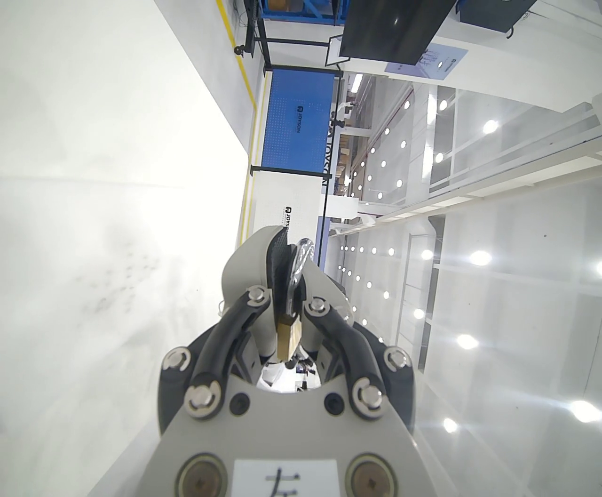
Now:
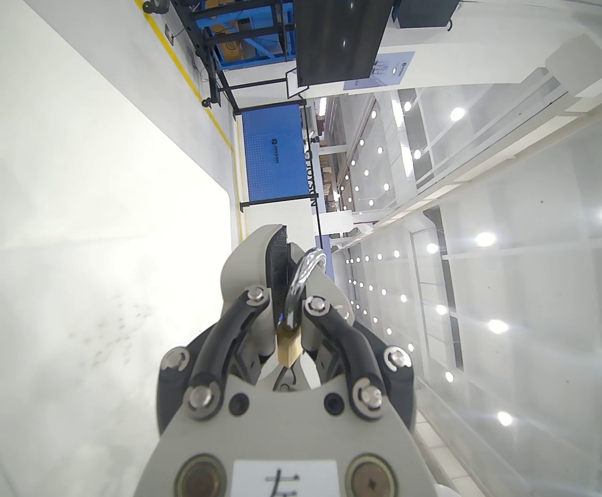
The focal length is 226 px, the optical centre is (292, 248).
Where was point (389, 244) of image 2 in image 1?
[387, 241]
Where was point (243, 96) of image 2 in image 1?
[279, 52]
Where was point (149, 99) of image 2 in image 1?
[181, 33]
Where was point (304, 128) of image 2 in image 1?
[334, 102]
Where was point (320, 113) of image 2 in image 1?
[353, 89]
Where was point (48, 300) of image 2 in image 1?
[61, 238]
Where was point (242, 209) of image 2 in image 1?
[252, 172]
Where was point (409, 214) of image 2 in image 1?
[414, 216]
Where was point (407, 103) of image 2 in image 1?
[443, 102]
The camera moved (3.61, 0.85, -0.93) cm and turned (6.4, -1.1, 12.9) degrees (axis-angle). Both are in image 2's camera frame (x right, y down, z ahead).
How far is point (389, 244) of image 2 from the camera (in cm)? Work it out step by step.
Match in image 1: (387, 241)
Lens distortion: small
Corrected for the turn = (387, 241) rotated by (-6.4, 1.1, -12.9) degrees = (391, 244)
Parallax in x = 391 − 389 = 2 px, too small to triangulate
Depth ≈ 724.9 cm
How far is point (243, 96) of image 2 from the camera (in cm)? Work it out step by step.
Match in image 1: (279, 52)
Lens distortion: too large to triangulate
Depth ≈ 320.3 cm
